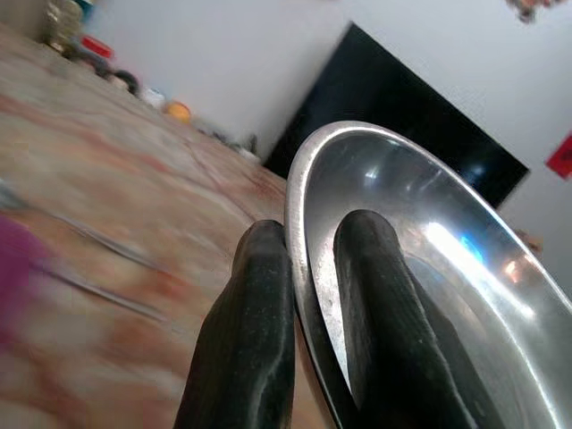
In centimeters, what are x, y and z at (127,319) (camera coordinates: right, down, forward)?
(-12.1, 7.6, 26.6)

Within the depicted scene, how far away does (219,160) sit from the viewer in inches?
30.00

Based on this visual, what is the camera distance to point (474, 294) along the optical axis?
198 mm

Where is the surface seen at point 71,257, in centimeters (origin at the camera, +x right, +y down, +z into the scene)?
(-17.4, 3.3, 28.4)

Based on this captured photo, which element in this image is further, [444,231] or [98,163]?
[98,163]

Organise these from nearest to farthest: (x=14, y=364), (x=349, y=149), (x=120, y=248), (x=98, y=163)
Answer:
1. (x=349, y=149)
2. (x=14, y=364)
3. (x=120, y=248)
4. (x=98, y=163)

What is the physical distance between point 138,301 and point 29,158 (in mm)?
209

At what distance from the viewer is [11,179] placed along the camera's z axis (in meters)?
0.321

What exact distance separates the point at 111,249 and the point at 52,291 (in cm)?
7.5

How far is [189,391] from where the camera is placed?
0.062 metres

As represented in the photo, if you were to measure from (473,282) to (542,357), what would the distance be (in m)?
0.047

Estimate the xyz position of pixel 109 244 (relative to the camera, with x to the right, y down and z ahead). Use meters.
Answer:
(-0.164, 0.025, 0.325)

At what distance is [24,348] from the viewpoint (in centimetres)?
20.6

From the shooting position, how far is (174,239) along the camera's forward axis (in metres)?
0.395

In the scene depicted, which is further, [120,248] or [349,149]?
[120,248]

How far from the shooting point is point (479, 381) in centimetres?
6.2

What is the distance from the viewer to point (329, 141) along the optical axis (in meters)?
0.136

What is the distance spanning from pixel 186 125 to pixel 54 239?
59.6 centimetres

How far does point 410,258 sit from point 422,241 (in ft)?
0.051

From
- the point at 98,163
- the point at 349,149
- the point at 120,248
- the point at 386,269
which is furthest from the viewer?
the point at 98,163

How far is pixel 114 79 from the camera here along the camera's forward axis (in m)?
1.162

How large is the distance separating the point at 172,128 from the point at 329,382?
77.5 centimetres
